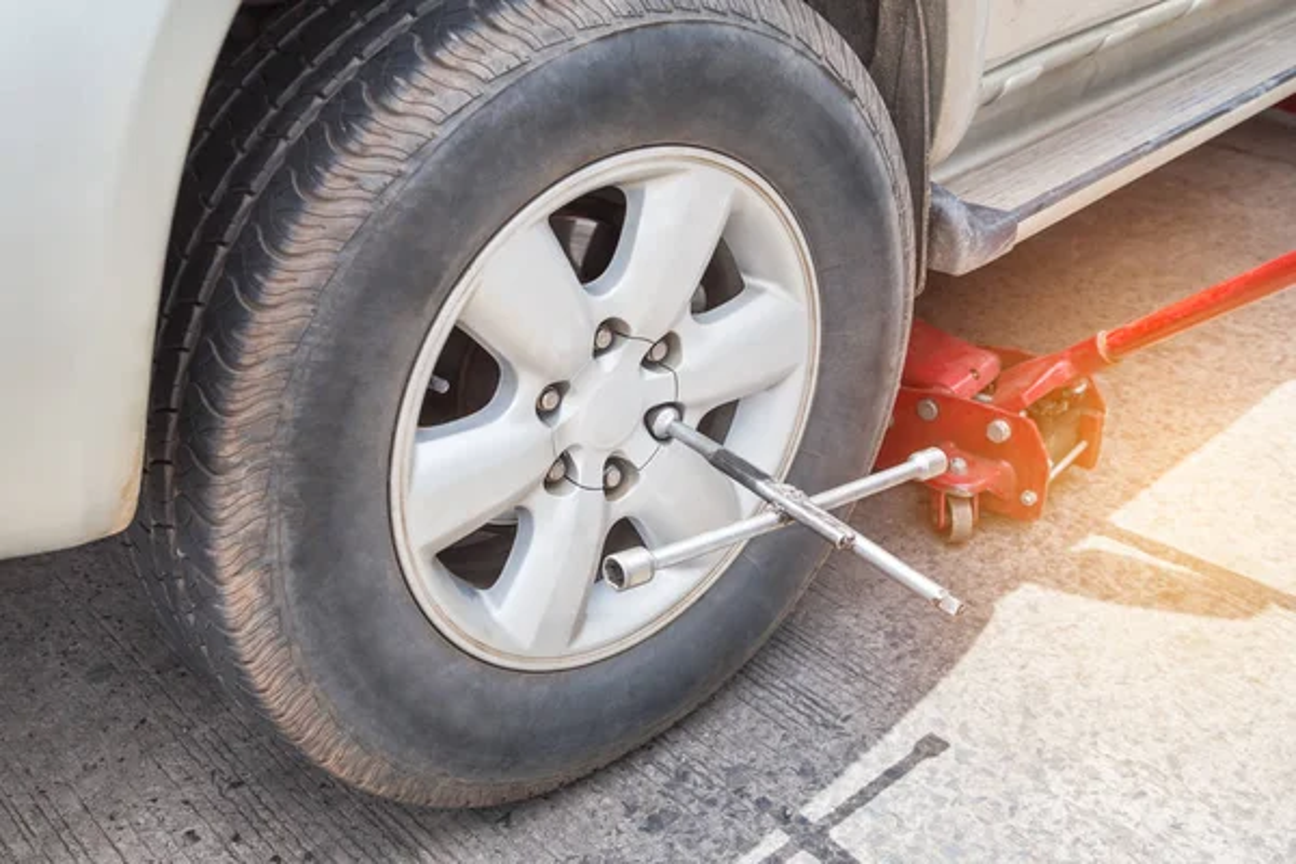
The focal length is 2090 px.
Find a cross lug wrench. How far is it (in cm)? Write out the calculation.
Pixel: (780, 515)
Edges: (608, 558), (962, 605)
Size in pixels = √((962 − 608)² + (605 − 558)²) = 357 px
True size ≈ 29.2 cm
Depth = focal length × true size ÷ size in pixels = 2090 × 29.2 ÷ 357 = 170.9 cm
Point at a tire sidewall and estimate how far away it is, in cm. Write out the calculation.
Pixel: (400, 312)
Edges: (368, 746), (776, 39)
Size in pixels = √((776 − 368)² + (746 − 39)²) = 816 px
True size ≈ 63.4 cm
Depth = focal length × true size ÷ size in pixels = 2090 × 63.4 ÷ 816 = 162.4 cm
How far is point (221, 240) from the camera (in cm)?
149.5
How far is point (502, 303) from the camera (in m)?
1.582
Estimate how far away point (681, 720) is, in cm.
190.5
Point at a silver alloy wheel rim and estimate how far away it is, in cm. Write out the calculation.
Pixel: (603, 407)
Edges: (465, 649), (741, 165)
Size in pixels = √((741 − 465)² + (649 − 165)²) = 557 px
True size ≈ 45.0 cm
Depth = focal length × true size ÷ size in pixels = 2090 × 45.0 ÷ 557 = 168.9 cm
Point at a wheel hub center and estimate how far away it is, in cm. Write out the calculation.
Pixel: (608, 402)
Edges: (579, 443), (636, 355)
Size in pixels = √((636 − 579)² + (443 − 355)²) = 105 px
True size ≈ 8.5 cm
Depth = focal length × true size ÷ size in pixels = 2090 × 8.5 ÷ 105 = 169.2 cm
